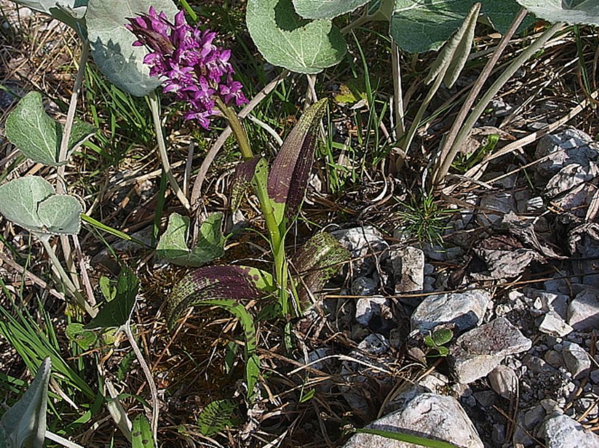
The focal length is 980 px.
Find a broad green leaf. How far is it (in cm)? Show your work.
Pixel: (295, 163)
Edges: (277, 222), (320, 100)
Size in the image = √((320 − 277)² + (222 − 100)²) = 129 px
Actual size ≈ 8.1 cm
Depth = focal length × actual size / size in the image = 980 × 8.1 / 129 = 61.5 cm
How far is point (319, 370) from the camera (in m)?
0.609
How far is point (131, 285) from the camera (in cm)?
57.4
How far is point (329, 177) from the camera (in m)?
0.684
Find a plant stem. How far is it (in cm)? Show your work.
Pixel: (474, 94)
Edges: (432, 181), (522, 7)
Size in the image = √((522 − 432)² + (181 − 7)²) = 196 px
Actual size ≈ 12.1 cm
Depth = focal length × actual size / size in the image = 980 × 12.1 / 196 = 60.5 cm
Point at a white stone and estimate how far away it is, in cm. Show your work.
Pixel: (451, 309)
Edges: (409, 319), (490, 300)
Size in the image = √((490 − 409)² + (319 − 300)²) = 83 px
Actual size ≈ 5.0 cm
Depth = focal length × actual size / size in the image = 980 × 5.0 / 83 = 59.0 cm
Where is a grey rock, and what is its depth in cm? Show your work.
Pixel: (485, 349)
Edges: (453, 368), (519, 330)
Size in the image = √((519 − 453)² + (368 − 330)²) = 76 px
Actual size ≈ 4.5 cm
Depth = focal length × actual size / size in the image = 980 × 4.5 / 76 = 58.0 cm
